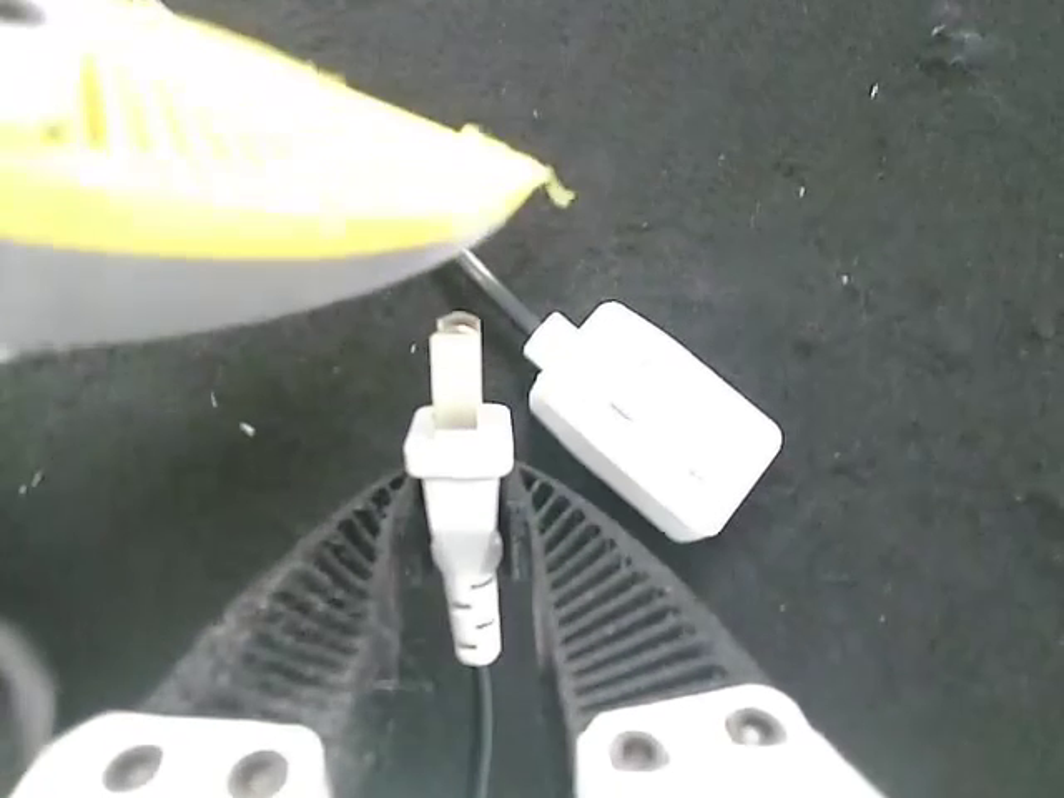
depth reading for the socket block (inches) ... 6.2
depth reading for the gripped plug (inches) ... 4.5
real distance the socket block located at (659, 416) to the gripped plug located at (456, 439) (inches) ... 2.2
approx. length of the socket block (inches) ... 2.2
the socket block breadth (inches) ... 1.3
